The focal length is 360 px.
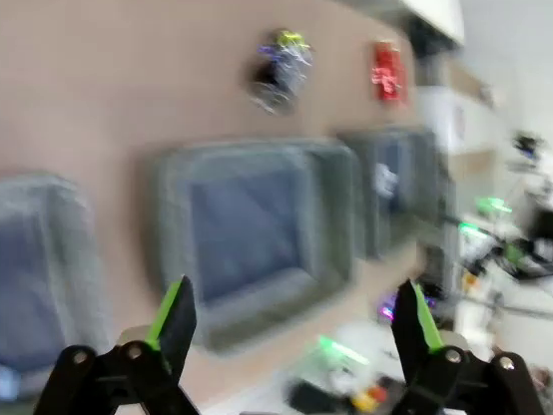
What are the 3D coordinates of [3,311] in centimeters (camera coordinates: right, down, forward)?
(-25.9, 10.1, 26.5)

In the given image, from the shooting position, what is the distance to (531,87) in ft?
7.618

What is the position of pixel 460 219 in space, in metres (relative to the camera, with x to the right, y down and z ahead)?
(0.911, 0.065, 1.640)

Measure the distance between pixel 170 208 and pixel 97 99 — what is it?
0.140m

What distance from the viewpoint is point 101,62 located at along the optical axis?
325 millimetres

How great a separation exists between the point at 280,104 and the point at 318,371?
0.695m

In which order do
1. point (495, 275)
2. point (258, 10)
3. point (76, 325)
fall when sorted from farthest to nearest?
point (495, 275) → point (258, 10) → point (76, 325)

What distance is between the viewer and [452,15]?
4.019 ft

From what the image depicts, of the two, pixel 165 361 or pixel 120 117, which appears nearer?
pixel 165 361

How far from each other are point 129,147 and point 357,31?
0.522m

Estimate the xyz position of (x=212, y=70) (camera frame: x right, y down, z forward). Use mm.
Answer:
(-80, -171, 426)

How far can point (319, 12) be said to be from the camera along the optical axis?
0.568m

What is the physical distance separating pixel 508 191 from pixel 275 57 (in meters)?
2.822

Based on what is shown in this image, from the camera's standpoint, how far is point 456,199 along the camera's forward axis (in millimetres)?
1658

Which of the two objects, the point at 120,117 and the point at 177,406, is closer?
the point at 177,406

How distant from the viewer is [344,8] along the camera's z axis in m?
0.623

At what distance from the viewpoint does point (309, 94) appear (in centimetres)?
56.0

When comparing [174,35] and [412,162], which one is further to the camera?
[412,162]

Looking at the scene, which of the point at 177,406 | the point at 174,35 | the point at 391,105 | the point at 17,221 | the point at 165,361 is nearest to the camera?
the point at 177,406

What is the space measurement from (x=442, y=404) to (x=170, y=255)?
0.312m

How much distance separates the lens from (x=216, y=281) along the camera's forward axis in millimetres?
447

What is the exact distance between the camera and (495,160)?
2.386m

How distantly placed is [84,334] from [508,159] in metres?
3.111
